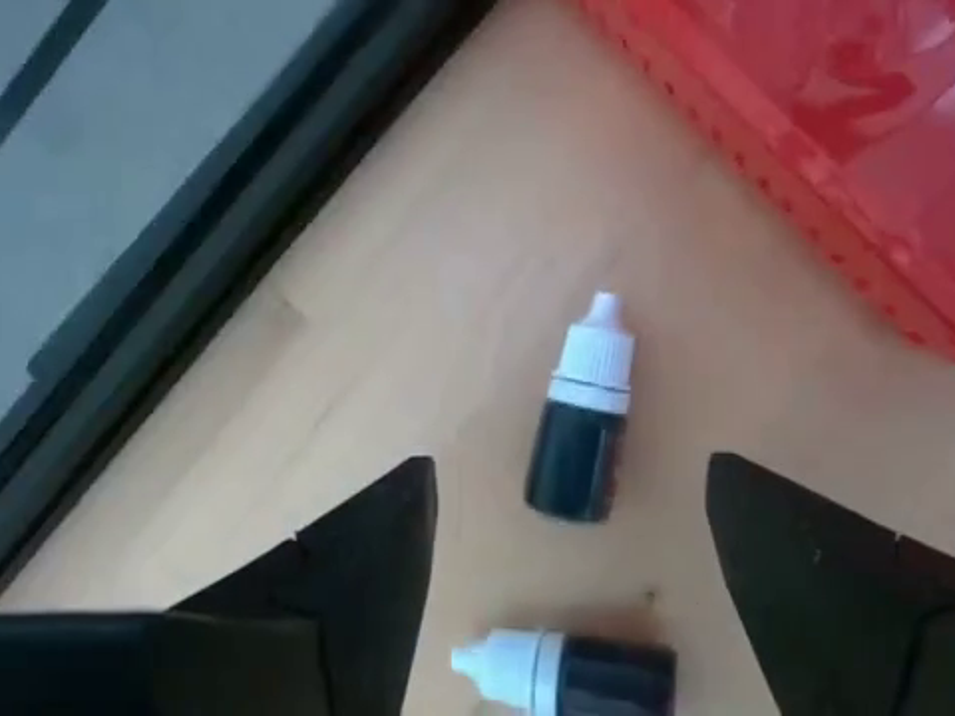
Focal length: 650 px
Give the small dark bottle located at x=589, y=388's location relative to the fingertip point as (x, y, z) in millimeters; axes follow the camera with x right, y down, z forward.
[7, -14, 27]
